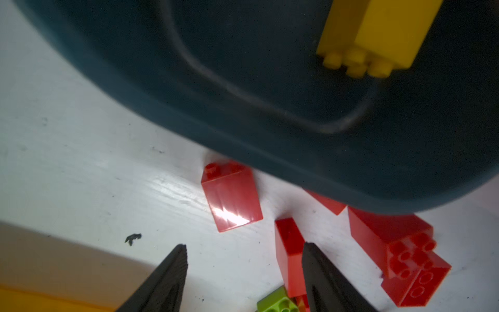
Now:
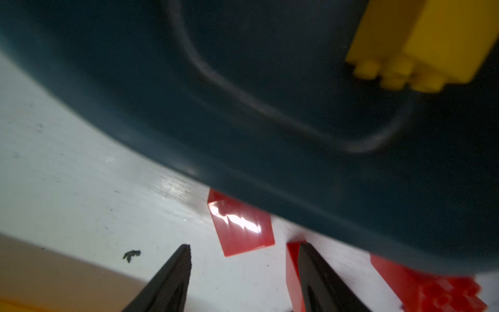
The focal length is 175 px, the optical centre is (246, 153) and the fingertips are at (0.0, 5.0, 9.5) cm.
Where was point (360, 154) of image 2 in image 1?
[333, 134]
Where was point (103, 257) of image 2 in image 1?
[107, 242]
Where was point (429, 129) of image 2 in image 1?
[388, 110]
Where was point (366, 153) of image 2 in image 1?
[337, 133]
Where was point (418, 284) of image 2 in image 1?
[385, 244]
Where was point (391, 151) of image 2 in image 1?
[358, 131]
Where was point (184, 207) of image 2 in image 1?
[180, 191]
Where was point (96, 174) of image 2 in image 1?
[98, 163]
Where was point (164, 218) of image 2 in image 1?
[162, 202]
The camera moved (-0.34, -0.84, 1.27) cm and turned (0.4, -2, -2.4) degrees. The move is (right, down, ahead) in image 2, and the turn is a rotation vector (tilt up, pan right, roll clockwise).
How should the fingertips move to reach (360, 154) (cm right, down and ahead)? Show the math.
In image 1: (333, 134)
Lens distortion: small
Corrected for the turn = (333, 134) rotated by (-0.4, 2, 2.4) degrees = (341, 139)
Parallax in x = 341 - 360 = -19 px
Pixels from centre = 341 - 246 = 95 px
Depth = (focal length * move right - pixels from centre * move ahead) / parallax = (175 * (-0.34) - 95 * 1.27) / (-19) = (-59.5 - 120.65) / (-19) = -180.15 / (-19) = 9.5 cm
Right of the camera = (x - centre x) * depth / focal length = (360 - 246) * 9.5 / 175 = 6.2 cm
Down from the camera = (y - centre y) * depth / focal length = (154 - 153) * 9.5 / 175 = 0.1 cm
Offset = (right, down, depth) - fingertips = (6.2, 0.1, 9.5) - (0.0, 5.0, 9.5) = (6.2, -4.9, 0.0) cm
Is that point where the fingertips would close? no
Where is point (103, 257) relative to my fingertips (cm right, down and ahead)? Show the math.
In image 1: (107, 242)
Lens distortion: small
Corrected for the turn = (107, 242) rotated by (-0.4, 2, 2.4) degrees = (113, 235)
Parallax in y = 235 - 257 = -22 px
Pixels from centre = 235 - 153 = 82 px
Depth = (focal length * move down - pixels from centre * move ahead) / parallax = (175 * (-0.84) - 82 * 1.27) / (-22) = (-147 - 104.14) / (-22) = -251.14 / (-22) = 11.4 cm
Right of the camera ~ -9.3 cm
Down from the camera ~ 6.3 cm
Offset = (right, down, depth) - fingertips = (-9.3, 6.3, 11.4) - (0.0, 5.0, 9.5) = (-9.3, 1.3, 1.9) cm
Is that point where the fingertips would close? no
